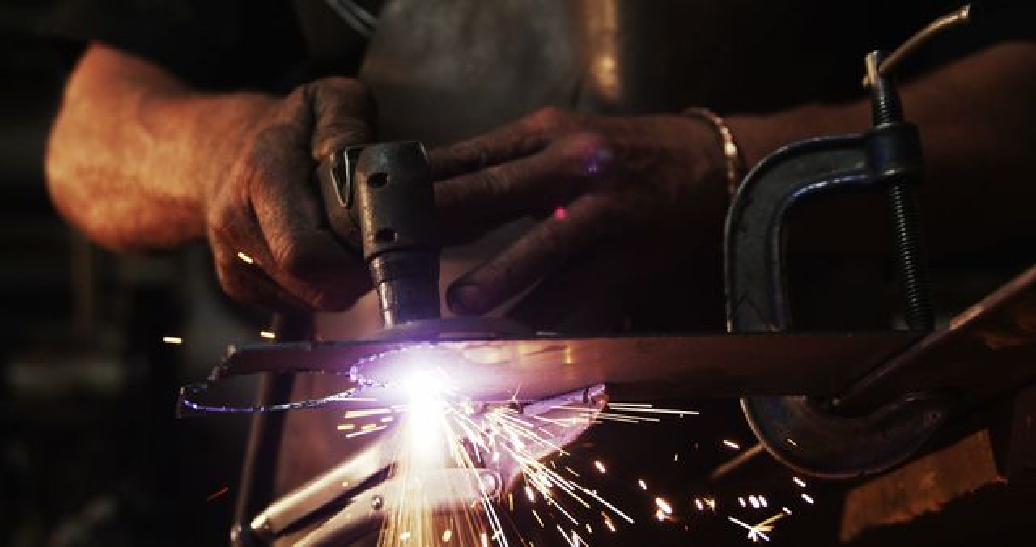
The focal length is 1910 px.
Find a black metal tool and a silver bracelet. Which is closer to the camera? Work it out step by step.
Black metal tool: pixel (389, 222), depth ≈ 101.7 cm
Silver bracelet: pixel (724, 144), depth ≈ 125.6 cm
Comparison: 101.7 < 125.6
Answer: black metal tool
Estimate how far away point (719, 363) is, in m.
0.938
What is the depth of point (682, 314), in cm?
133.7
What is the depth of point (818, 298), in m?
1.405
